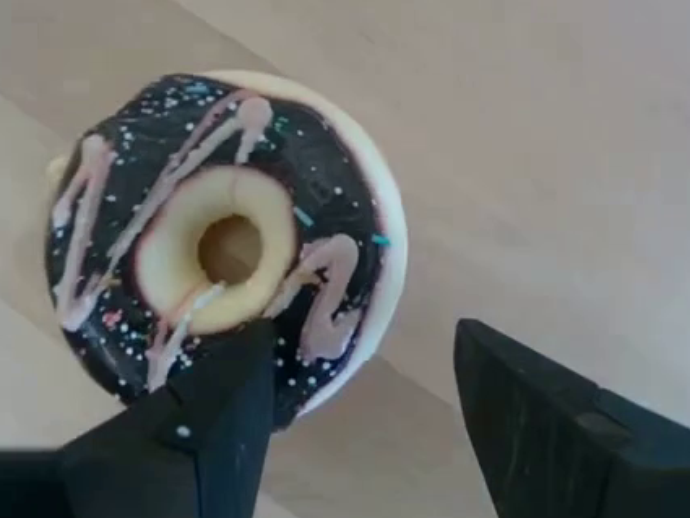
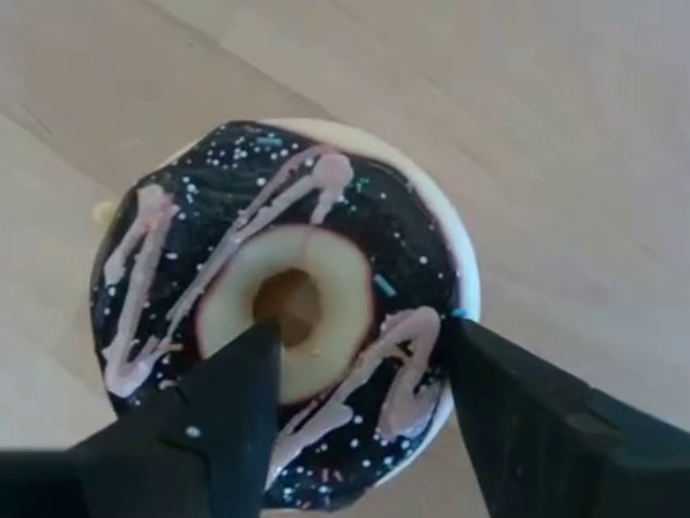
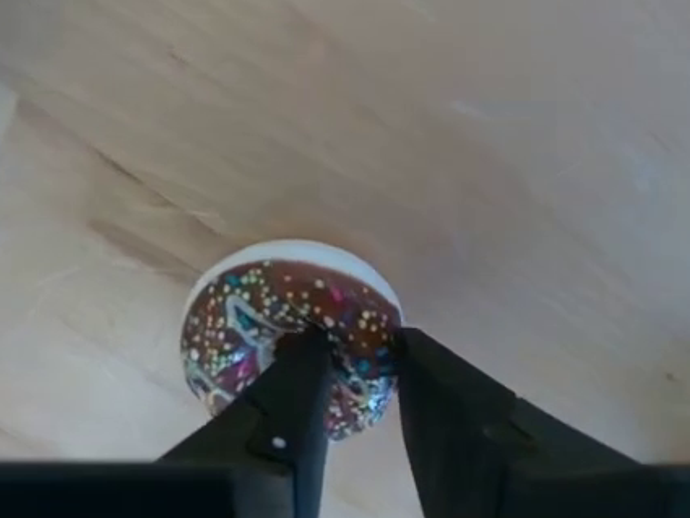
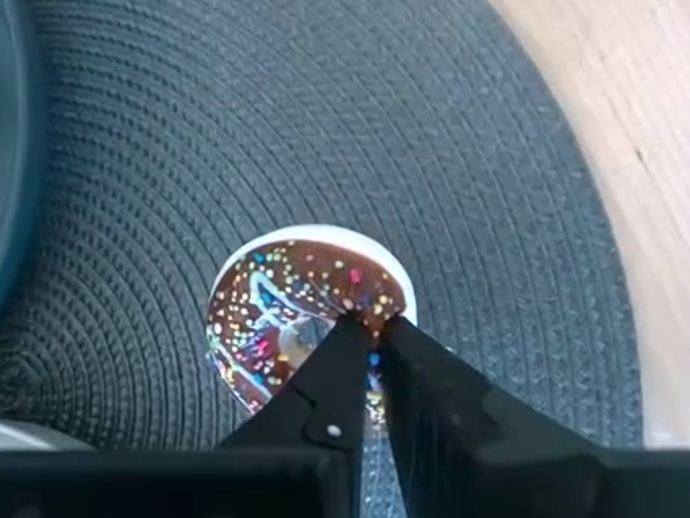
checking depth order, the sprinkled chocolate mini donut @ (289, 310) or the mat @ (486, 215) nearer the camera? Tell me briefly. The sprinkled chocolate mini donut is nearer.
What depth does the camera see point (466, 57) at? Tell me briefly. Depth: 14.0 cm.
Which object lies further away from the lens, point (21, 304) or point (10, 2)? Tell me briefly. Point (21, 304) is the more distant one.
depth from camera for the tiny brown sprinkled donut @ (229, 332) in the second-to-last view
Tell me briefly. Its depth is about 11.0 cm.
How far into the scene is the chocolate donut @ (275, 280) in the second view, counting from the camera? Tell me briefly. The depth is 10.6 cm.
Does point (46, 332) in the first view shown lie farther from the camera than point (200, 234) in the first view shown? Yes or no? yes
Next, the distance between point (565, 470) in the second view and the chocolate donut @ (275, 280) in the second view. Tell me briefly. Straight line: 6.1 cm.
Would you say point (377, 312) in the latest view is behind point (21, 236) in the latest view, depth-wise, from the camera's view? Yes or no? no
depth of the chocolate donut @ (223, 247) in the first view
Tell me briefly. About 12.6 cm.
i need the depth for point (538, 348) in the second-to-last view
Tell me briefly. The depth is 12.8 cm.
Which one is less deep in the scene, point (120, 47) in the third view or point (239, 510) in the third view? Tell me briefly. Point (239, 510) in the third view.
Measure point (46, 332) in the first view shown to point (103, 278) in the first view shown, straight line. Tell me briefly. Around 4.9 cm.
